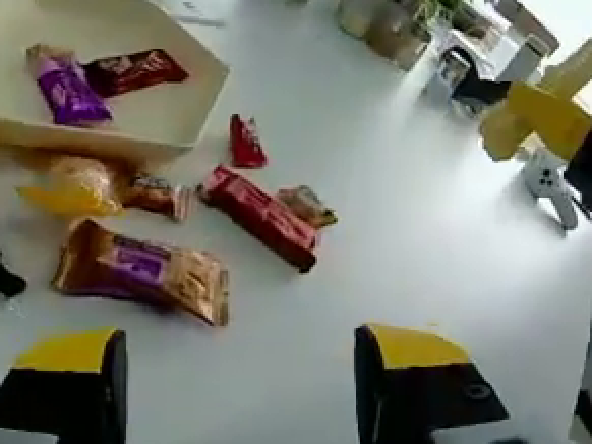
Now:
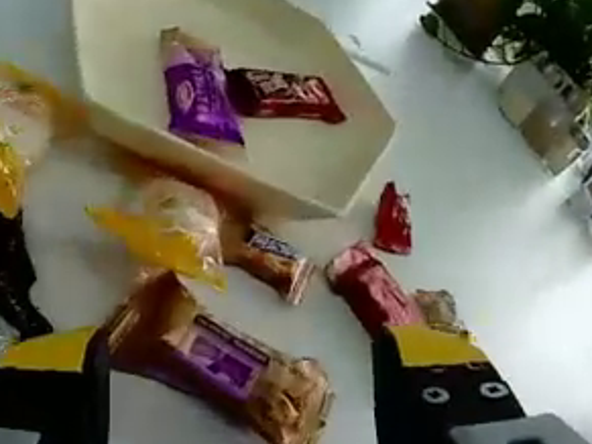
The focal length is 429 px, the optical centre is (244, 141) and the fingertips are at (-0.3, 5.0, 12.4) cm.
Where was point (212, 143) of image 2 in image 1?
[90, 124]
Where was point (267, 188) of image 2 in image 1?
[139, 143]
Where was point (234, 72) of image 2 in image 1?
[90, 65]
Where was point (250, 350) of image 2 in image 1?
[156, 250]
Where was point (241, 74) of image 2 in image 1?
[95, 65]
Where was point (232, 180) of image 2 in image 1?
[112, 144]
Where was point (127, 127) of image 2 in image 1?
[28, 130]
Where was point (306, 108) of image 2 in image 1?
[153, 76]
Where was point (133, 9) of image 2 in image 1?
[1, 38]
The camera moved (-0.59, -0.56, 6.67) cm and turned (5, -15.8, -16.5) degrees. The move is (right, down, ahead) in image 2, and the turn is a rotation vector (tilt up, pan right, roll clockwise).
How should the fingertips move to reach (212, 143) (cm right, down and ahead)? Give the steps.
In image 1: (90, 124)
Lens distortion: small
With the camera's turn undone = (90, 124) rotated by (-5, 15.8, 16.5) degrees = (218, 137)
Parallax in x = 218 - 212 = 6 px, too small to triangulate
Estimated depth: about 19.6 cm
Right of the camera = (x - centre x) * depth / focal length = (212 - 244) * 19.6 / 429 = -1.5 cm
Down from the camera = (y - centre y) * depth / focal length = (143 - 141) * 19.6 / 429 = 0.1 cm
Offset = (right, down, depth) - fingertips = (-1.5, 0.1, 19.6) - (-0.3, 5.0, 12.4) = (-1.2, -4.9, 7.2) cm
Is that point where the fingertips would close? no
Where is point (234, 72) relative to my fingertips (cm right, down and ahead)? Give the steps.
In image 1: (90, 65)
Lens distortion: too large to triangulate
Estimated depth: about 23.9 cm
Right of the camera = (x - centre x) * depth / focal length = (234 - 244) * 23.9 / 429 = -0.6 cm
Down from the camera = (y - centre y) * depth / focal length = (72 - 141) * 23.9 / 429 = -3.8 cm
Offset = (right, down, depth) - fingertips = (-0.6, -3.8, 23.9) - (-0.3, 5.0, 12.4) = (-0.3, -8.8, 11.5) cm
Is that point where the fingertips would close? no
